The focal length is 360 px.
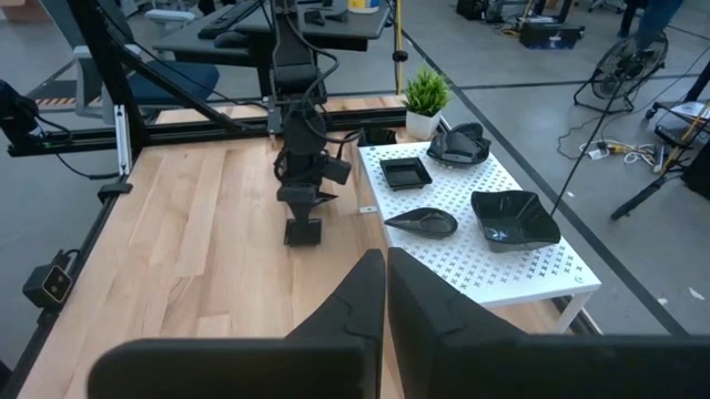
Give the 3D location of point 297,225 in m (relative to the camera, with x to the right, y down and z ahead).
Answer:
(-0.095, 0.042, 0.625)

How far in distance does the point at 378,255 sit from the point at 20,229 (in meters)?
0.842

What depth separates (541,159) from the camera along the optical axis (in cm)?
239.9

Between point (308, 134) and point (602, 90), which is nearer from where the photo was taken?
point (308, 134)

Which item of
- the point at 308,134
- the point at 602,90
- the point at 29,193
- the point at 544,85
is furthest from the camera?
the point at 544,85

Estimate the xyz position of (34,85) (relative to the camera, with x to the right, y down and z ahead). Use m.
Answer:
(-2.482, -0.905, 2.779)

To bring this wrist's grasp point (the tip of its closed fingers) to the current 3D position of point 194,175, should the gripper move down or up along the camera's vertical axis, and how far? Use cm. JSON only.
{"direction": "up", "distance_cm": 7.4}

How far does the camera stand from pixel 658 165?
231.7cm

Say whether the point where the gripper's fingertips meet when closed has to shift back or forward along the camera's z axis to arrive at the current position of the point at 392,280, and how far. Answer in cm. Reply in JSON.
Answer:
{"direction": "back", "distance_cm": 2.2}

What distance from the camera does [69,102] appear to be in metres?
2.624

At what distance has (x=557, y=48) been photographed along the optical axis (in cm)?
399.4

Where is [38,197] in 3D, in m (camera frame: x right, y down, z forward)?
(-0.644, -0.008, 0.728)

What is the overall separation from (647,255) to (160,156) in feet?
7.130

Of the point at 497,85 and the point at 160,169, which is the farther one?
the point at 497,85

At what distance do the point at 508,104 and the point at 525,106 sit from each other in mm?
132

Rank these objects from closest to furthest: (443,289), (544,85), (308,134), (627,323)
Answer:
(443,289)
(308,134)
(627,323)
(544,85)

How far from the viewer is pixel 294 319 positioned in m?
0.514

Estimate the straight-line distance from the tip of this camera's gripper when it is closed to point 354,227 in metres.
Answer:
0.545

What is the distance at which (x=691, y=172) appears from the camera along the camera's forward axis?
2.140 meters

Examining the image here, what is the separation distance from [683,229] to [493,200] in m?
2.173

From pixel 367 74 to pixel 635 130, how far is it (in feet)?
7.086

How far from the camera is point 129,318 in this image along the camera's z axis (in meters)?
0.511

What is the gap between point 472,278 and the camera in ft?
1.322

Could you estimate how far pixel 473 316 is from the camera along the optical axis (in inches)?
2.55

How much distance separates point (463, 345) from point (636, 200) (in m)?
2.381

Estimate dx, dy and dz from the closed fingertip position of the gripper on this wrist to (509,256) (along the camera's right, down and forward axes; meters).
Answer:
(0.177, 0.047, 0.316)

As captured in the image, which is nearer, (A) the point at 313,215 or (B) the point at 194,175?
(A) the point at 313,215
